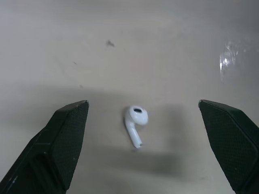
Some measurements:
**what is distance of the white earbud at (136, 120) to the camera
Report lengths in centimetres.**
Roughly 12.1 centimetres from the viewpoint.

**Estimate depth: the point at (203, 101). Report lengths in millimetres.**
Around 96 millimetres.

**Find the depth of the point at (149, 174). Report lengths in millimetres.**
It's 107 millimetres away.

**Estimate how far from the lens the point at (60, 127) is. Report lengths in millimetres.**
It's 66 millimetres away.

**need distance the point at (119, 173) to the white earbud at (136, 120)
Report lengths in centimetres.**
Estimated: 3.9 centimetres.

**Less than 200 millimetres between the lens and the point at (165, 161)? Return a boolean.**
true

